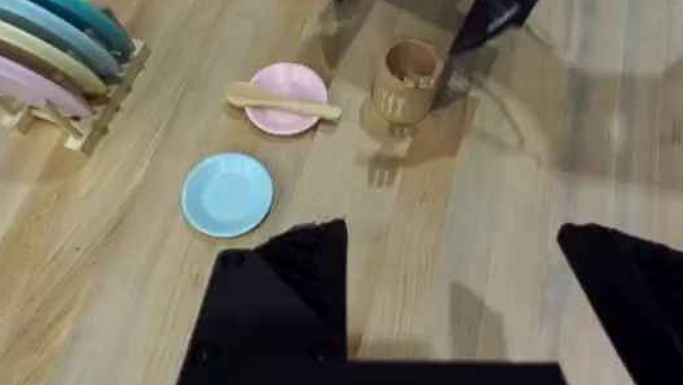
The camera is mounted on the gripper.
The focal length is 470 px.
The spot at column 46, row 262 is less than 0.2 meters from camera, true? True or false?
False
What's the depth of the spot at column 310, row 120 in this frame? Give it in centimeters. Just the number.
43.8
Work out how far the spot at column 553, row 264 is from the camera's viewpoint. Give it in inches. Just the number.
15.7
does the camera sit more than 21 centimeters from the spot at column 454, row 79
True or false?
True
